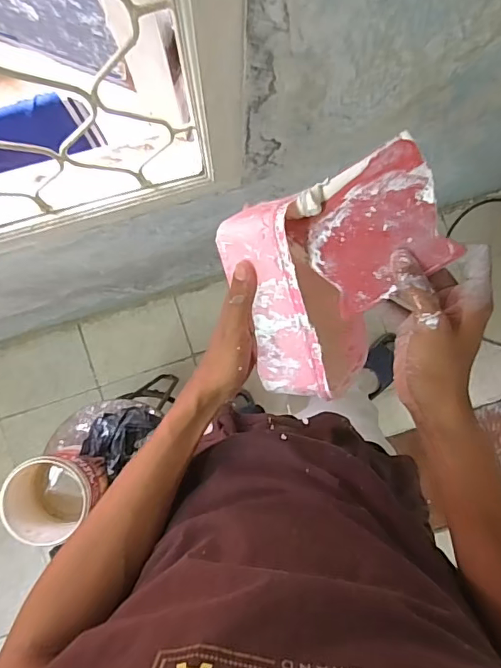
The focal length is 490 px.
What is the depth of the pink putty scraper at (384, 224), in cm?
39.3
